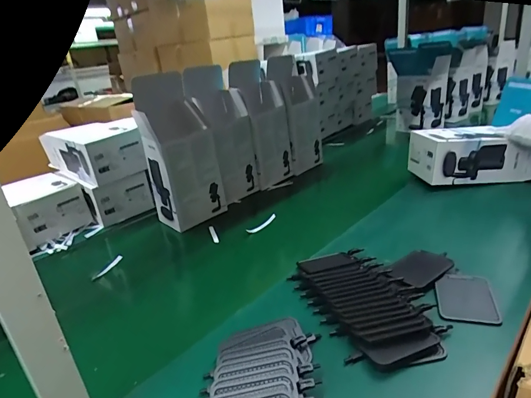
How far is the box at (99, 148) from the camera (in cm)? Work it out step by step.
Endpoints: (49, 164), (142, 145)
True size ≈ 26.5 cm
Apparent size = √((142 − 49)² + (164 − 145)²) = 95 px
Focal length ≈ 360 px
Distance from the camera = focal length × true size ÷ apparent size = 360 × 26.5 ÷ 95 = 100.4 cm
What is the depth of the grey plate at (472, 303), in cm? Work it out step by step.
Endpoints: (436, 297), (496, 303)
True size ≈ 9.2 cm
Apparent size = √((496 − 436)² + (303 − 297)²) = 60 px
Distance from the camera = focal length × true size ÷ apparent size = 360 × 9.2 ÷ 60 = 55.2 cm
